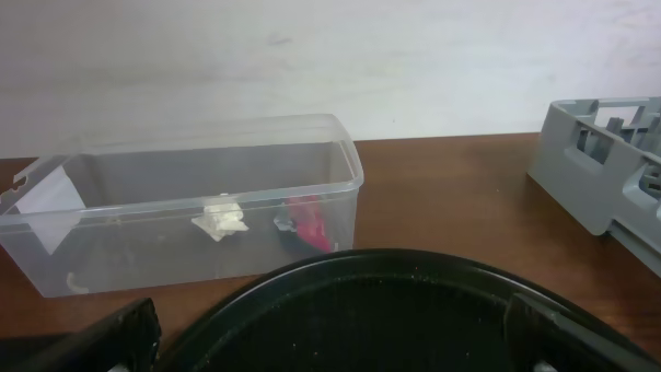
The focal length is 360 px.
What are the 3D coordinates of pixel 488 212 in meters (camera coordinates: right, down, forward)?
(0.191, 0.033, 0.427)

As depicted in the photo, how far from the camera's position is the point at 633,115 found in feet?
1.66

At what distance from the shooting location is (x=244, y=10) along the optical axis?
1.706 feet

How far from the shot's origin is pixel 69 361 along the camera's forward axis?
0.211 ft

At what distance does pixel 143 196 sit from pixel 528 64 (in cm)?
62.0

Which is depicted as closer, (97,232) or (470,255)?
(97,232)

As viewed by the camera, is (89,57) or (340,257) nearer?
(340,257)

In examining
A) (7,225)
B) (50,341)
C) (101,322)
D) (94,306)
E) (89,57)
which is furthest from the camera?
(89,57)

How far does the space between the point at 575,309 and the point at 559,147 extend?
0.24 metres

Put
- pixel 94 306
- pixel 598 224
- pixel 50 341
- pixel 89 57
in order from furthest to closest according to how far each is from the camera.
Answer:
1. pixel 89 57
2. pixel 598 224
3. pixel 94 306
4. pixel 50 341

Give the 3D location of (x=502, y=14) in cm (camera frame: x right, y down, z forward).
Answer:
(26.5, -26.3, 54.2)

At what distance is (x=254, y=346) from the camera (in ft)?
0.89

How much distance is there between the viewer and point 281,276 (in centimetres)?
30.5

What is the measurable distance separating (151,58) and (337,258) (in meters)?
0.44

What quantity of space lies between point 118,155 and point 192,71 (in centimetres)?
19.0

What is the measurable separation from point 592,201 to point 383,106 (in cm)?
33.2

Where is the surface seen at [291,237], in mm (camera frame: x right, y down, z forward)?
(-35, 46, 317)

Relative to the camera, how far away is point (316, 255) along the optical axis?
0.34 m

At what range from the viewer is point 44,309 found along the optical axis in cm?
31.8

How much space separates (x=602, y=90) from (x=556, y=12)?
17.2 cm

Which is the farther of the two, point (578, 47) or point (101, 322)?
point (578, 47)

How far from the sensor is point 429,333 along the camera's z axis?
279 mm

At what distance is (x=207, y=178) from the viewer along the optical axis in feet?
1.53
